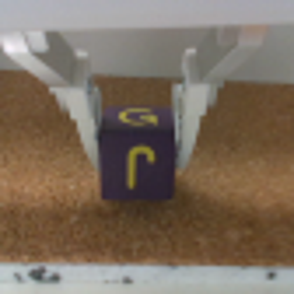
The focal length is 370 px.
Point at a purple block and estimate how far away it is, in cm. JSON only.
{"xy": [138, 148], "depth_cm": 18.5}
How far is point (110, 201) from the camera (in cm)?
19.8
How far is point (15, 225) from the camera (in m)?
0.176
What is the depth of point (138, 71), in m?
0.433
